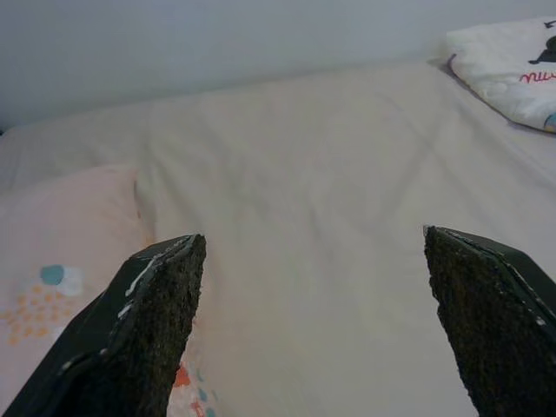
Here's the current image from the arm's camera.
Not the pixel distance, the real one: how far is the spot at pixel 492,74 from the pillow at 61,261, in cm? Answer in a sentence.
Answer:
It comes to 83.5 centimeters.
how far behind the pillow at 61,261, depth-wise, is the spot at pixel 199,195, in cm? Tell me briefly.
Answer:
26.1 centimeters more distance.
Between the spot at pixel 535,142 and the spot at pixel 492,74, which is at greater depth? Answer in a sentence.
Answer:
It would be the spot at pixel 492,74.
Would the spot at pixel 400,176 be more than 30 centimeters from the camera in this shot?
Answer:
yes
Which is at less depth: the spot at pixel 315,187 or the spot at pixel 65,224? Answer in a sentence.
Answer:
That's the spot at pixel 65,224.
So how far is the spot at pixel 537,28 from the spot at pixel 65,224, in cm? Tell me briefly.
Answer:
104.2 centimeters or so.
